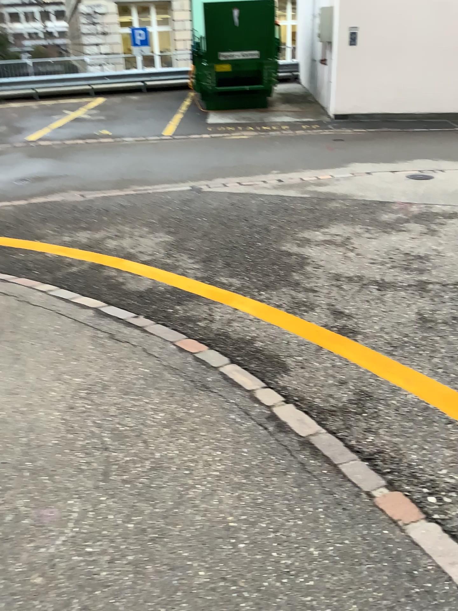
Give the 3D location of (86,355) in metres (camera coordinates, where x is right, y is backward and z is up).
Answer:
(-0.70, -2.48, -0.28)

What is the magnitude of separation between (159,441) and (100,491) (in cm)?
29

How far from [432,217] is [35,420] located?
3.73 meters

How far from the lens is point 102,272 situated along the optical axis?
3.59 metres

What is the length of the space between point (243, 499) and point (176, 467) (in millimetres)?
274

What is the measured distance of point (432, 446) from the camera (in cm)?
185

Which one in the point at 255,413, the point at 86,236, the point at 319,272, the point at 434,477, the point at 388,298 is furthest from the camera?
the point at 86,236

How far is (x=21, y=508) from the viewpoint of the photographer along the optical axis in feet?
5.35

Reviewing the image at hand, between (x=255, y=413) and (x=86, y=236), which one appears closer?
(x=255, y=413)

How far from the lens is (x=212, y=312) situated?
9.61ft

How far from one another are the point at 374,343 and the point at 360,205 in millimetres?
2650

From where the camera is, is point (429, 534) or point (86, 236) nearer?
point (429, 534)

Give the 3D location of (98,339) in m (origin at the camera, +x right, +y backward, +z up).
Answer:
(-0.68, -2.63, -0.21)

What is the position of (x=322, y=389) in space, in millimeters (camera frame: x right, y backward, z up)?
(411, -2205, -394)

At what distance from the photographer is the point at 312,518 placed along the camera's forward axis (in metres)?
1.55

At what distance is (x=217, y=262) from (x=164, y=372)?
1494 mm

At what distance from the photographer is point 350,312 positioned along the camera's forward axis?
2.87 metres

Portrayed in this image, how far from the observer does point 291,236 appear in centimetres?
414

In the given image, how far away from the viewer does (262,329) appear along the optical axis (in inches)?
107

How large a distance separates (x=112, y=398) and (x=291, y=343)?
0.95m

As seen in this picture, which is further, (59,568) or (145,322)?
(145,322)

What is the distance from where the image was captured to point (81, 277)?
11.5 feet

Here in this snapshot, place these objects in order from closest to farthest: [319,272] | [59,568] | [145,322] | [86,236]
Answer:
1. [59,568]
2. [145,322]
3. [319,272]
4. [86,236]
